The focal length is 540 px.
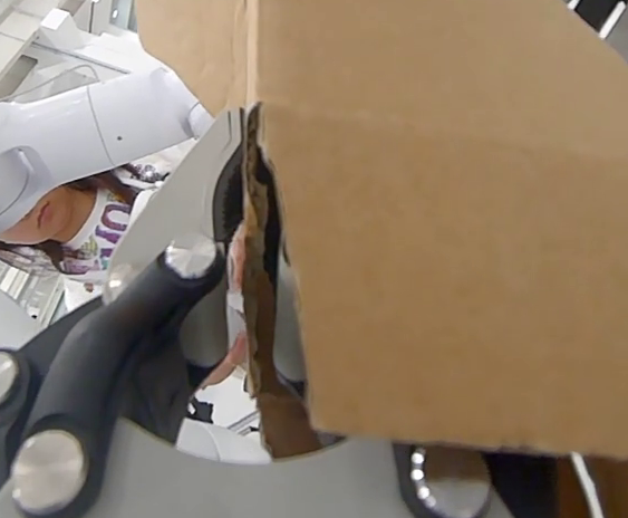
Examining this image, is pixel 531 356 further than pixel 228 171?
No

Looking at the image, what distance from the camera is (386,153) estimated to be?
0.078 metres

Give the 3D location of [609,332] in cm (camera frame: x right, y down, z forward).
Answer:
(3.8, 0.9, 7.4)

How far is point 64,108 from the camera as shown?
48.2 centimetres

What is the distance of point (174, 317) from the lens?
83mm

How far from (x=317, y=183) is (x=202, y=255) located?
0.081 ft

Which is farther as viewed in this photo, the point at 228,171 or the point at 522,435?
the point at 228,171

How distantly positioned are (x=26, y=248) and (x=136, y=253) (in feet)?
3.206

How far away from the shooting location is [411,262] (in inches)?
2.79

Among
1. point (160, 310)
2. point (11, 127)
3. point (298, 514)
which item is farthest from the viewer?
point (11, 127)

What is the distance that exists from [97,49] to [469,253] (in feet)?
18.746

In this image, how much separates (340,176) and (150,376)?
0.038 metres

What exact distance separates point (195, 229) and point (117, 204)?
921 mm

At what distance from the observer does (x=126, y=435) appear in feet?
0.224

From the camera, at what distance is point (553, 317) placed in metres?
0.073

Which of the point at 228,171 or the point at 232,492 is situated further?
the point at 228,171

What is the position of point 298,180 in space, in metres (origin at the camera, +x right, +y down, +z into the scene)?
(-0.002, -0.011, 0.072)

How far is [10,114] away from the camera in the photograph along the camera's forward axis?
47.2 cm

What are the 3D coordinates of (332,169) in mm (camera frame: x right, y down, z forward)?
(3, -13, 74)

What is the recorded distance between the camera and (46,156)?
0.490m

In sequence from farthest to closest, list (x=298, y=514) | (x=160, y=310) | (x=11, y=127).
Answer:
1. (x=11, y=127)
2. (x=160, y=310)
3. (x=298, y=514)

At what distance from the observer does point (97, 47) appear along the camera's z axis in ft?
16.160
